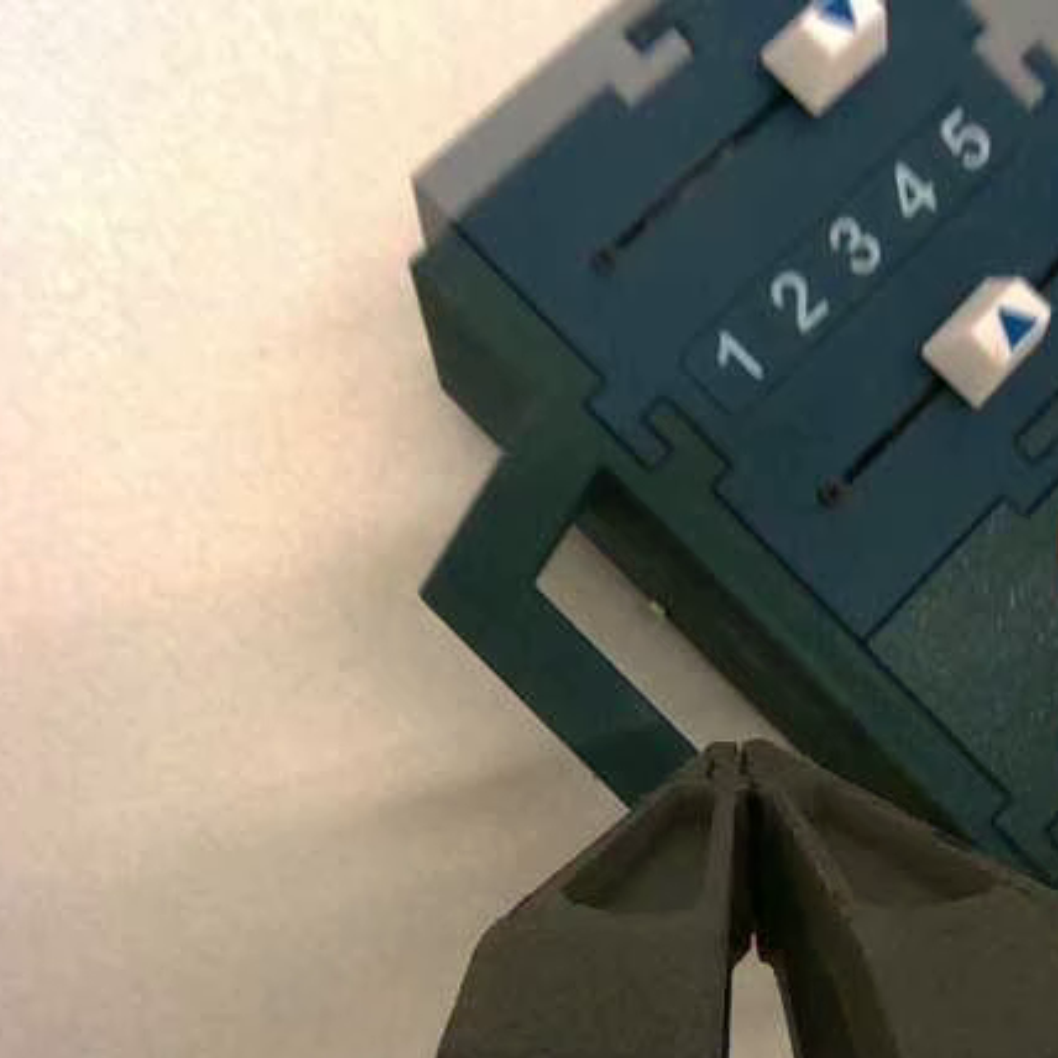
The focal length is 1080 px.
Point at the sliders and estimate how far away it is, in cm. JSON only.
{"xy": [985, 337], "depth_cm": 17.7}
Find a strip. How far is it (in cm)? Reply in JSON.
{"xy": [851, 243], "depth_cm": 19.1}
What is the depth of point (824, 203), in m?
0.19
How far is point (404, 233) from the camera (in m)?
0.27
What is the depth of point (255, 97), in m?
0.26
